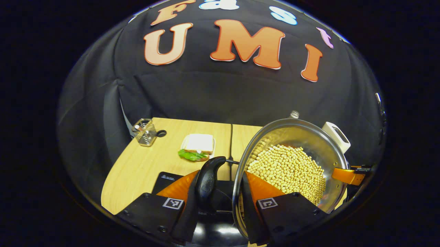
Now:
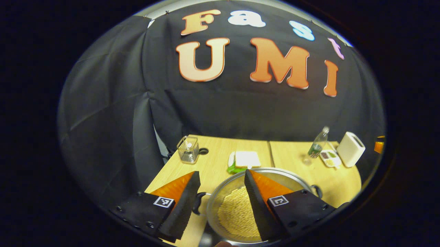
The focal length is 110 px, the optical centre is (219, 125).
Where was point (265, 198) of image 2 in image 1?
on the gripper
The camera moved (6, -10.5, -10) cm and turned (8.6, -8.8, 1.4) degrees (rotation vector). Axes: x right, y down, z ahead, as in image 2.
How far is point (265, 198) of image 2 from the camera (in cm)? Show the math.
Same point in image 1: it moves with the camera, so can't triangulate
Depth ≈ 7.2 cm
